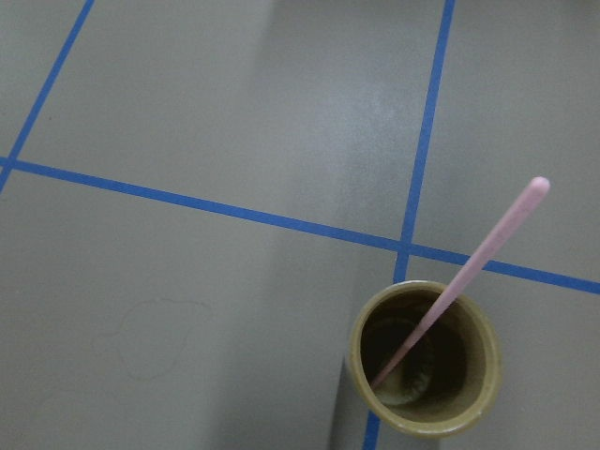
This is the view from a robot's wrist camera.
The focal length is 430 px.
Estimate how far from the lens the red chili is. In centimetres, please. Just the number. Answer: No red chili in view.
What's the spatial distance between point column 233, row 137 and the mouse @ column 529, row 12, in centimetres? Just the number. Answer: Mouse not visible.
Locate a chopstick and estimate the distance from the camera (centimetres). Answer: column 459, row 282, 22.5 centimeters
depth of point column 163, row 41
In centimetres, please. Just the number. Answer: 47.1
